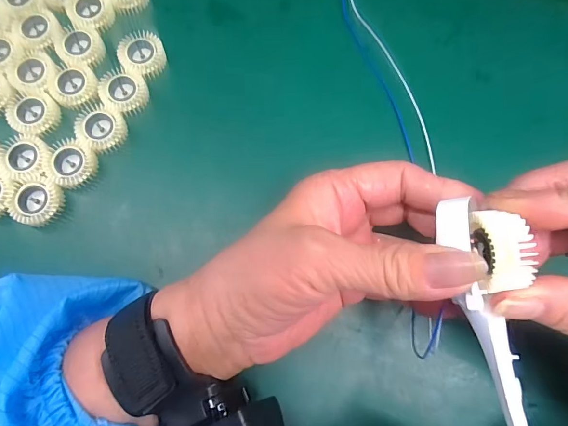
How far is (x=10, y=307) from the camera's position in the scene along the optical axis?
0.166 m

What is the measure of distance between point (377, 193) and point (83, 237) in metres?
0.187

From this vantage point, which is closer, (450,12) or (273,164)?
(273,164)

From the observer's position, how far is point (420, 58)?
0.277 m

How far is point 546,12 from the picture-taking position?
306mm

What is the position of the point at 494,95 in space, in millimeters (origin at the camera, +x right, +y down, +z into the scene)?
(152, -85, 282)

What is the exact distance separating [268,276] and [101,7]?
9.78 inches

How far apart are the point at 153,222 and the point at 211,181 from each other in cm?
4.7

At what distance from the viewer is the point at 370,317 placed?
0.232 m

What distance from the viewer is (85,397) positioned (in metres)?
0.152

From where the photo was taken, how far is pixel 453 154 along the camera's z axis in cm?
27.0

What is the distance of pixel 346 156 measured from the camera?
25.9cm

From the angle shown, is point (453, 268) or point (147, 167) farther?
point (147, 167)

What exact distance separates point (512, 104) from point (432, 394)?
0.695 feet

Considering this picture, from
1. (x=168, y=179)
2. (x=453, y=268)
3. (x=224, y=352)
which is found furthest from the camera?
(x=168, y=179)

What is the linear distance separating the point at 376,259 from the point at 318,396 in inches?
4.79

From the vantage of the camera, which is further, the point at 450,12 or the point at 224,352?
the point at 450,12

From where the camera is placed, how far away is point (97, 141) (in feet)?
0.778

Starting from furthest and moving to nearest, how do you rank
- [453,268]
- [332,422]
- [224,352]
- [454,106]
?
[454,106]
[332,422]
[224,352]
[453,268]

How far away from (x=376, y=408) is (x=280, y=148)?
0.564 feet

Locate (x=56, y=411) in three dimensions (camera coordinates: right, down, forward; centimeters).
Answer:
(-9.7, 8.5, 14.9)

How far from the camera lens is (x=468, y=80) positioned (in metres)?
0.278

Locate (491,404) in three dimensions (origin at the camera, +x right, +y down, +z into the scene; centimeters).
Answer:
(12.1, 11.2, 22.8)
